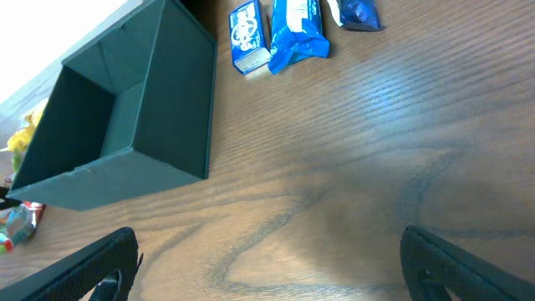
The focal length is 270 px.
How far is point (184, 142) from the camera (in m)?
0.240
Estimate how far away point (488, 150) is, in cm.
15.2
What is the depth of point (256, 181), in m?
0.225
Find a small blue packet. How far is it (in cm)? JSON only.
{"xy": [299, 43], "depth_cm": 22.6}
